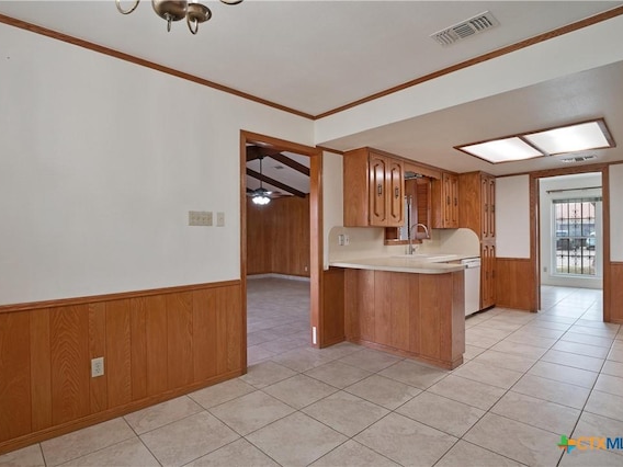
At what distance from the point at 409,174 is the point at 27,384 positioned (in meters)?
4.91

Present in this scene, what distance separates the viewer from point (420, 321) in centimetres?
345

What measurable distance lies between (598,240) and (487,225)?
12.1 ft

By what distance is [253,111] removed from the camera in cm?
318

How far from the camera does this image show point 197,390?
8.96ft

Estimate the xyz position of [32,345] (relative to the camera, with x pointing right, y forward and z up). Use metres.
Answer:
(-1.70, 2.02, -0.69)

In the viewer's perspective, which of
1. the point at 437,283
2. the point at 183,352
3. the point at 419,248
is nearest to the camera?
the point at 183,352

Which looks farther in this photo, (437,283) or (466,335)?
(466,335)

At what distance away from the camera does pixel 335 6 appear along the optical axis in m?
1.94

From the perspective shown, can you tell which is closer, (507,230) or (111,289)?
(111,289)

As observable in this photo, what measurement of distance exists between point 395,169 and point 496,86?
6.34 feet

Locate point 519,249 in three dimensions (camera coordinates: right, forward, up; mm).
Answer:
(3407, 5733, -262)

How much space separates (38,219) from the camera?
2.04 m

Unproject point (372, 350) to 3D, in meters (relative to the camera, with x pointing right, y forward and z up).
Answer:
(0.67, 3.78, -1.29)

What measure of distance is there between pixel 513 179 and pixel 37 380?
6.54 meters

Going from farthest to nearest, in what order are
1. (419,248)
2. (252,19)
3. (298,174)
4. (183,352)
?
(298,174)
(419,248)
(183,352)
(252,19)

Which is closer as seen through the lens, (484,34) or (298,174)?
(484,34)

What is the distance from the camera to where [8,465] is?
1820 mm

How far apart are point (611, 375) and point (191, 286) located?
12.1ft

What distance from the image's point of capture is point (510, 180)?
5.84m

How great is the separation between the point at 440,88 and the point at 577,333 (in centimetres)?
368

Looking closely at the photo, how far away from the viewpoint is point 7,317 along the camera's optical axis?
194cm

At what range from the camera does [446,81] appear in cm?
269
